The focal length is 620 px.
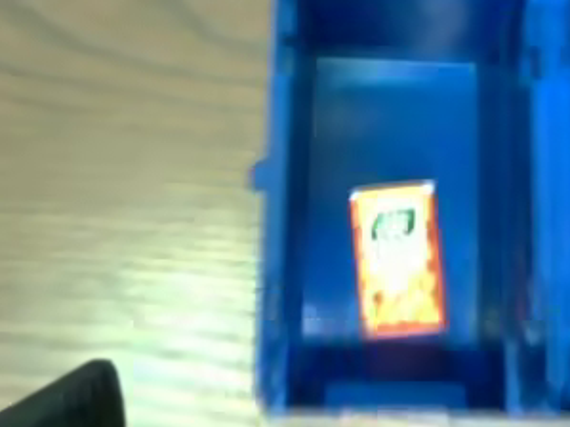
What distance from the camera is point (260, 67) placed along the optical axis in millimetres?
305

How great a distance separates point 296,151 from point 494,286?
10.6cm

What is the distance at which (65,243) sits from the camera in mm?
303

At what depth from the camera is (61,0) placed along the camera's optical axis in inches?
12.62

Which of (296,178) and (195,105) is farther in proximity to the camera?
(195,105)

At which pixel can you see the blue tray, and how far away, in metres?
(534, 23), 0.212 metres

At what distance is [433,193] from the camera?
287 millimetres

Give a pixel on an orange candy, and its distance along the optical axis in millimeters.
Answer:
(397, 260), 261 millimeters

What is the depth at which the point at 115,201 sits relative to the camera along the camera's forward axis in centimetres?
30.3

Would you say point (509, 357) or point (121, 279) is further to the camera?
point (121, 279)

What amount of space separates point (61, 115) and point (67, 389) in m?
0.243

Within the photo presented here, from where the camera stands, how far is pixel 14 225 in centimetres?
30.7

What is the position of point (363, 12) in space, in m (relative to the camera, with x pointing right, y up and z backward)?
(0.033, 0.085, -0.253)

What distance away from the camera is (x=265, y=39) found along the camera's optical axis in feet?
1.006

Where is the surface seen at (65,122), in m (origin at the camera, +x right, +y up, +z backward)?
(-0.104, 0.044, -0.311)

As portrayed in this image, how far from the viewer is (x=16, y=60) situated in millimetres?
319

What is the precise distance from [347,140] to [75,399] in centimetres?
21.8

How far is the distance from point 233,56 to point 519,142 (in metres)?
0.151
